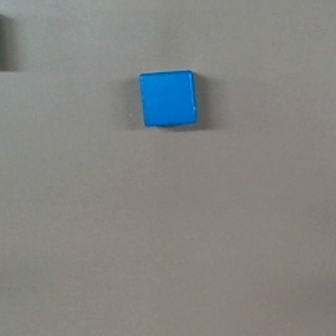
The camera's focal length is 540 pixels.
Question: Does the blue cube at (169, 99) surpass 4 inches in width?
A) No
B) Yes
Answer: A)

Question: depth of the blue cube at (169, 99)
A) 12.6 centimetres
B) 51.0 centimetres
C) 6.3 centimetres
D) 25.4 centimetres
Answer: B)

